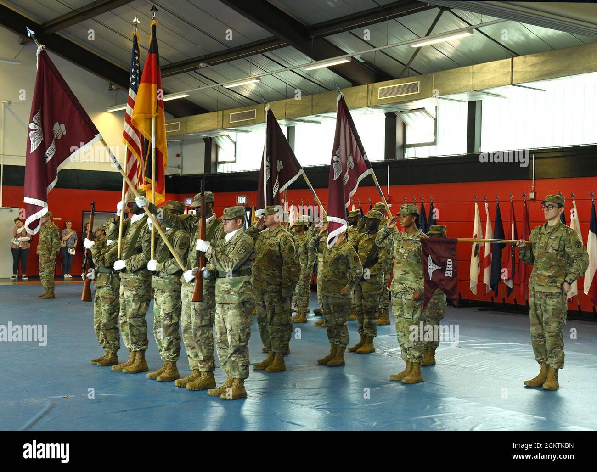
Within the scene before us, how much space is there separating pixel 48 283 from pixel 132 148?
7.44 meters

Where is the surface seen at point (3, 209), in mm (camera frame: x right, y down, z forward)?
(-8309, -757, 16438)

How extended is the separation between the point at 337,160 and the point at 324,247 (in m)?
2.82

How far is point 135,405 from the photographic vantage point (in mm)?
4852

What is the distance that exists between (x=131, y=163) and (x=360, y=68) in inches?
330

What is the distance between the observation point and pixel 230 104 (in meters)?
17.2

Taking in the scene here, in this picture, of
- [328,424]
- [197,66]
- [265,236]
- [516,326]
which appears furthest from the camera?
[197,66]

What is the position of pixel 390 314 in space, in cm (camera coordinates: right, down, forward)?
(187, 159, 1183)

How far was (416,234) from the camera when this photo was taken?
6.15 m

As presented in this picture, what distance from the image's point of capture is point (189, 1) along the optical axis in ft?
41.8

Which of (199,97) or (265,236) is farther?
(199,97)

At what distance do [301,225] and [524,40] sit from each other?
17.2 ft

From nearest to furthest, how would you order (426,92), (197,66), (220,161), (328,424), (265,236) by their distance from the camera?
(328,424)
(265,236)
(426,92)
(197,66)
(220,161)

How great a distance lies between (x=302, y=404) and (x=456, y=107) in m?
9.61

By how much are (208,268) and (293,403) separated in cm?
141

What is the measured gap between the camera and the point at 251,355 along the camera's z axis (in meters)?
7.15

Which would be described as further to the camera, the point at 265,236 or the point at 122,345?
the point at 122,345

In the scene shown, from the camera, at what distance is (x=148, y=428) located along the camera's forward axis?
14.0ft

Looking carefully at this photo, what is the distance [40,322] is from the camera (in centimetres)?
924

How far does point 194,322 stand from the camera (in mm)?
5406

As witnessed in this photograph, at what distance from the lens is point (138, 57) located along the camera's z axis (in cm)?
650

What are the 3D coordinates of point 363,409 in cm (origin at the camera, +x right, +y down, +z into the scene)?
(54, 144, 484)

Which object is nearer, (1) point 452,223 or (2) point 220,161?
(1) point 452,223
